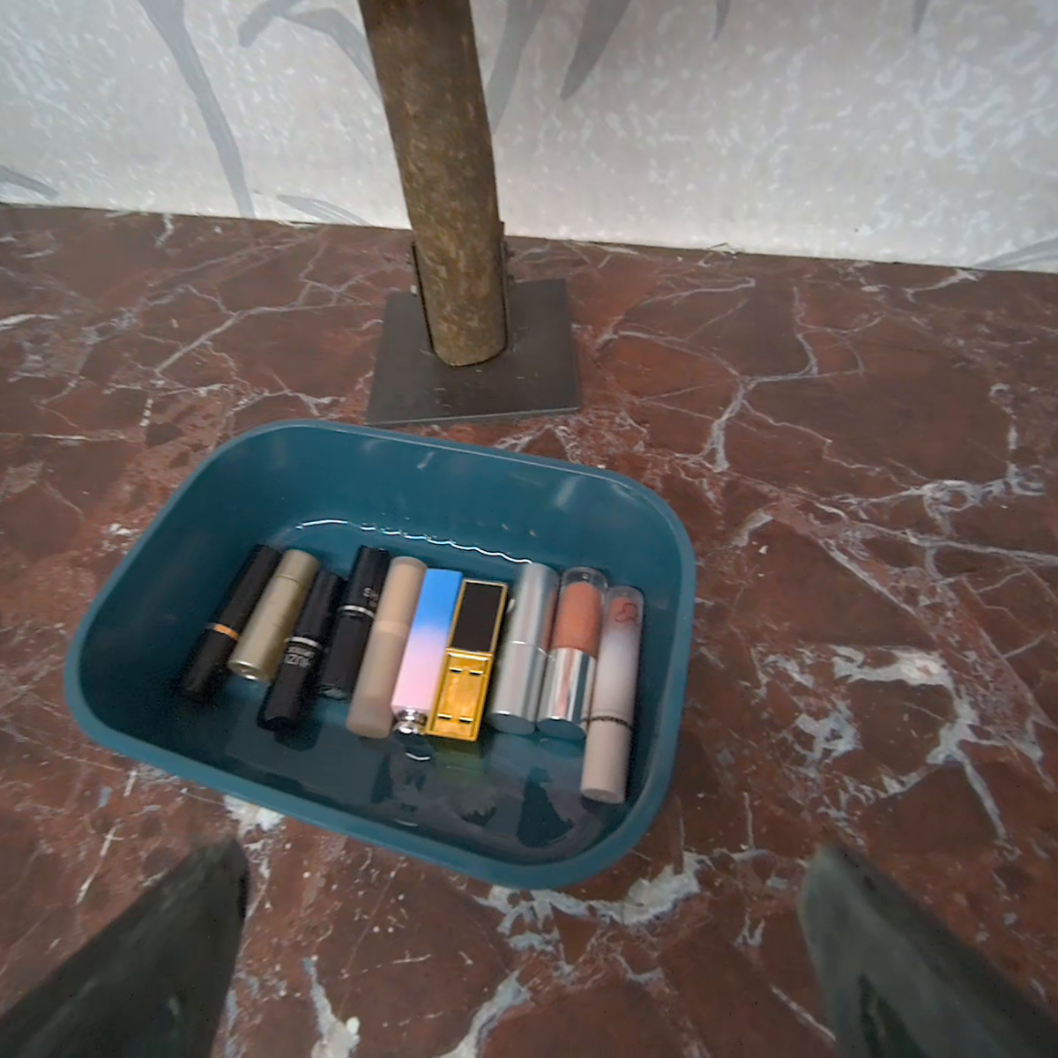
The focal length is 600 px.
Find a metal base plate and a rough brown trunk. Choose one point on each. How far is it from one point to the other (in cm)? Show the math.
Metal base plate: at (530, 380), depth ~ 41.2 cm
Rough brown trunk: at (412, 93), depth ~ 29.5 cm
Gap in the image plane ~ 12.1 cm
Depth gap = 41.2 - 29.5 = 11.7 cm
Straight-line distance = sqrt(gap in the image plane**2 + depth gap**2) = sqrt(12.1**2 + 11.7**2) = 16.8 cm
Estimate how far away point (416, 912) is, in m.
0.240
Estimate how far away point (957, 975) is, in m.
0.065
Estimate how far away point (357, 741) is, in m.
0.278
